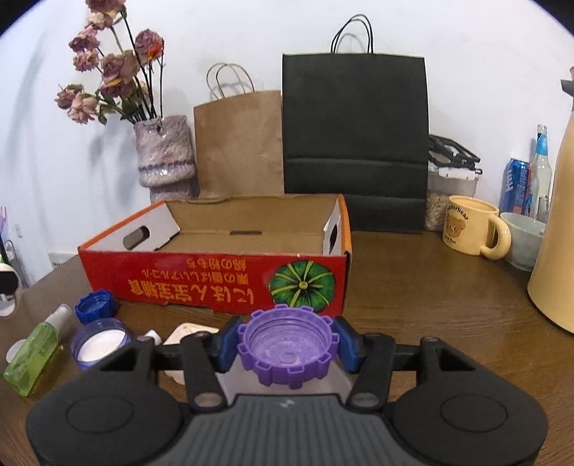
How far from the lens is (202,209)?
1.514ft

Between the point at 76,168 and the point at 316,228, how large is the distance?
2.815 feet

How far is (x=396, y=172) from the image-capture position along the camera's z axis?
1.350 ft

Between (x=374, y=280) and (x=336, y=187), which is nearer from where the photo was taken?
(x=374, y=280)

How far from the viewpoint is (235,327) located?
0.413 ft

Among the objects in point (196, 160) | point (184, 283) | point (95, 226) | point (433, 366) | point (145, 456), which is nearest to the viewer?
point (145, 456)

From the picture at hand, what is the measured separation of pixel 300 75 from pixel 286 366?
17.85 inches

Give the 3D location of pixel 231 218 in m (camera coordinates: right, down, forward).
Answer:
(-0.100, -0.072, 0.461)

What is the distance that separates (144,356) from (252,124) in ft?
1.628

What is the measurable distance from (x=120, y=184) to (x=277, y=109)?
1.723 feet

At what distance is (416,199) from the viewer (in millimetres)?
421

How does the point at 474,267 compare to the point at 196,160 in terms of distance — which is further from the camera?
the point at 196,160

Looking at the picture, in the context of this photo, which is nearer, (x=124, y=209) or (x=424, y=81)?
(x=424, y=81)

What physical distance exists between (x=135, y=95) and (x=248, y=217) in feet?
1.162

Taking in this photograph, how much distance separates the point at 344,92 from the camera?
1.239 ft

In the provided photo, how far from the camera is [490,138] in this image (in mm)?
427

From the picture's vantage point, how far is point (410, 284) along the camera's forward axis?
0.975 feet

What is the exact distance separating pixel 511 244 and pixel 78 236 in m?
1.262

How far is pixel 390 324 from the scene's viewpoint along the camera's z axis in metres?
0.237

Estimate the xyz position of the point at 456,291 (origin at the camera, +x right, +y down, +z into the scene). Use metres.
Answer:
(0.203, 0.040, 0.275)

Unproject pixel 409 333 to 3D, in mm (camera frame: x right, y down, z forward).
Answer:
(112, 69, 222)

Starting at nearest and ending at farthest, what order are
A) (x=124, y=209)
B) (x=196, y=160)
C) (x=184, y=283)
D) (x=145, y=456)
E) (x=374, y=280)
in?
1. (x=145, y=456)
2. (x=184, y=283)
3. (x=374, y=280)
4. (x=196, y=160)
5. (x=124, y=209)

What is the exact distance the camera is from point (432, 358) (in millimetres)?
73
